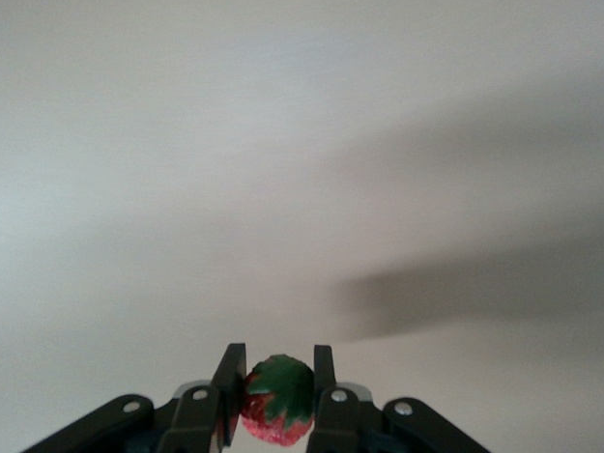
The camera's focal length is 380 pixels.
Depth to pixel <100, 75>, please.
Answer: About 0.227 m.
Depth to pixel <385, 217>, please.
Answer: About 0.202 m.
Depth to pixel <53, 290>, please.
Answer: About 0.288 m.
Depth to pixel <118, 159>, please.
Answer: About 0.240 m.
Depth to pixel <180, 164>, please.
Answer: About 0.228 m.
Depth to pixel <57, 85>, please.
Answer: About 0.238 m.
